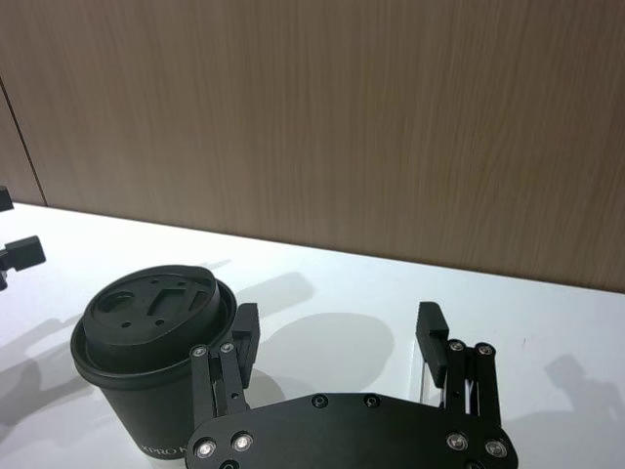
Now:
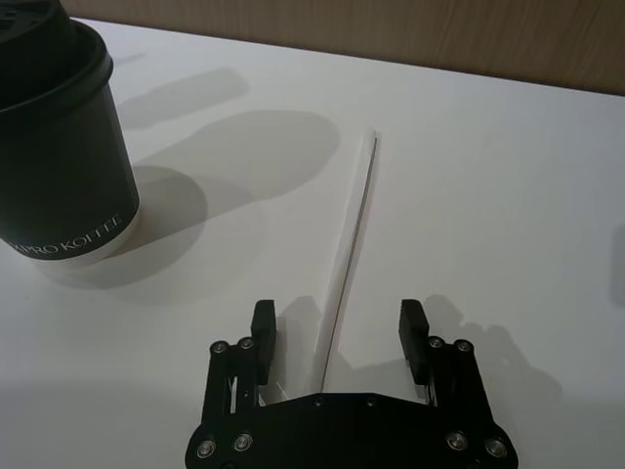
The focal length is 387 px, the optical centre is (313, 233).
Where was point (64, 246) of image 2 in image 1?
[181, 449]
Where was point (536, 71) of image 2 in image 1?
[557, 274]
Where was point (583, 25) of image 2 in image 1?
[589, 243]
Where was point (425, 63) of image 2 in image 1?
[459, 265]
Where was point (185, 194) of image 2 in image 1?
[267, 394]
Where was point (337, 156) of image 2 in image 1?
[392, 359]
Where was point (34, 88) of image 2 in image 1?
[198, 343]
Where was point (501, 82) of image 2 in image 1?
[528, 283]
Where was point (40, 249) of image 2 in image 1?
[163, 450]
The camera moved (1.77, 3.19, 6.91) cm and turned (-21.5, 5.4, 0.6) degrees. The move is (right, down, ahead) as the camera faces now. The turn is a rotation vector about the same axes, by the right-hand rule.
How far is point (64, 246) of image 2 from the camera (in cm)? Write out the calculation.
Match in image 1: (181, 449)
Lens distortion: small
Corrected for the turn = (181, 449) rotated by (21.5, -5.4, -0.6) degrees = (159, 290)
Disparity in x = 159 - 64 = 95 px
Pixels from centre = 159 - 313 = -154 px
Depth = (focal length * move right - pixels from centre * move ahead) / disparity = (387 * 1.77 - (-154) * 6.91) / 95 = (684.99 - (-1064.14)) / 95 = 1749.13 / 95 = 18.4 cm
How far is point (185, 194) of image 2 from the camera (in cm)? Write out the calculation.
Match in image 1: (267, 394)
Lens distortion: small
Corrected for the turn = (267, 394) rotated by (21.5, -5.4, -0.6) degrees = (235, 242)
Disparity in x = 235 - 185 = 50 px
Pixels from centre = 235 - 313 = -78 px
Depth = (focal length * move right - pixels from centre * move ahead) / disparity = (387 * 1.77 - (-78) * 6.91) / 50 = (684.99 - (-538.98)) / 50 = 1223.97 / 50 = 24.5 cm
